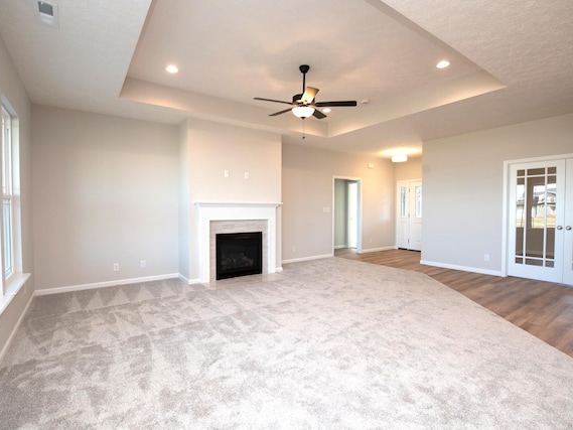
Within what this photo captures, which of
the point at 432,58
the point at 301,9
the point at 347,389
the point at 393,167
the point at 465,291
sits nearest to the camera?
the point at 347,389

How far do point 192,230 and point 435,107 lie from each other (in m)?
4.23

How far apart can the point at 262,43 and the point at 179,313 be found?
10.6ft

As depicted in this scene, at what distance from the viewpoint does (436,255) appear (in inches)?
254

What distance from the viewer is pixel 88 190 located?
4.56 meters

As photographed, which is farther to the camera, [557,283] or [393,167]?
[393,167]

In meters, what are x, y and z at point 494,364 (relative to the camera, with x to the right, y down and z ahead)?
(1.67, 1.20, 2.42)

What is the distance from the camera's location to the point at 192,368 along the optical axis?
233 cm

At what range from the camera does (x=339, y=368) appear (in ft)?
7.64

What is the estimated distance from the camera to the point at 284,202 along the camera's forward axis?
6.73 metres

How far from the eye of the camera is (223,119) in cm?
497

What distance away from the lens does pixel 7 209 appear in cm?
324

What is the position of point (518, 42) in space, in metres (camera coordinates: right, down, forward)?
(2.13, -1.59, 2.77)

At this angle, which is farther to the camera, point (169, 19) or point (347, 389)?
point (169, 19)

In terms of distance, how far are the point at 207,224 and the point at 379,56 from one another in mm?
3482

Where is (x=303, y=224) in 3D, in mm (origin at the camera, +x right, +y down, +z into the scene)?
(400, 213, 7053)

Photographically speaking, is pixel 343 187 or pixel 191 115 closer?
pixel 191 115

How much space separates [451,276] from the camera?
548 centimetres

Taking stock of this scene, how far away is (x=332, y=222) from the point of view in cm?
763

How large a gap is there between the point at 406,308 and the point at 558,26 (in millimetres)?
3076

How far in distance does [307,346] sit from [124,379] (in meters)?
1.47

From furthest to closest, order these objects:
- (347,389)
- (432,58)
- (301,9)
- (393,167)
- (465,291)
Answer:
(393,167)
(465,291)
(432,58)
(301,9)
(347,389)

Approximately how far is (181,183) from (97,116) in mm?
1610
